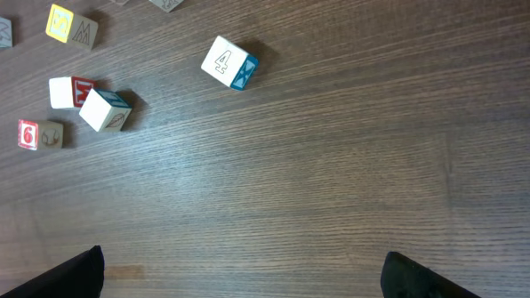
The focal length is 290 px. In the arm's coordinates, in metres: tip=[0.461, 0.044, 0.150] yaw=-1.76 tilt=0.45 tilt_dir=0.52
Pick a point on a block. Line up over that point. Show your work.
Block: at (41, 133)
Spot straight below the gripper: (299, 183)
Error right in the image ≈ -0.270 m
Error up in the image ≈ 0.040 m
Image right, in the arm's axes = (cos(yaw), sin(yaw)) = (cos(-1.76), sin(-1.76)) = (-0.188, -0.982)
Image up, in the arm's axes = (-sin(yaw), cos(yaw)) = (0.982, -0.188)
Move = error right × image right + error up × image up = -0.270 × (-0.188, -0.982) + 0.040 × (0.982, -0.188) = (0.090, 0.258) m
Goal = tip + move = (0.461, 0.044) + (0.090, 0.258) = (0.551, 0.302) m
Distance to move = √(0.090² + 0.258²) = 0.273 m
Lined up already (within 0.02 m)? 0.273 ≥ 0.02, so no
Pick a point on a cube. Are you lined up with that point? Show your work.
Cube: at (106, 110)
Spot straight below the gripper: (299, 183)
Error right in the image ≈ -0.177 m
Error up in the image ≈ 0.063 m
Image right, in the arm's axes = (cos(yaw), sin(yaw)) = (cos(-1.76), sin(-1.76)) = (-0.188, -0.982)
Image up, in the arm's axes = (-sin(yaw), cos(yaw)) = (0.982, -0.188)
Move = error right × image right + error up × image up = -0.177 × (-0.188, -0.982) + 0.063 × (0.982, -0.188) = (0.095, 0.162) m
Goal = tip + move = (0.461, 0.044) + (0.095, 0.162) = (0.556, 0.206) m
Distance to move = √(0.095² + 0.162²) = 0.188 m
Lined up (within 0.02 m)? 0.188 ≥ 0.02, so no
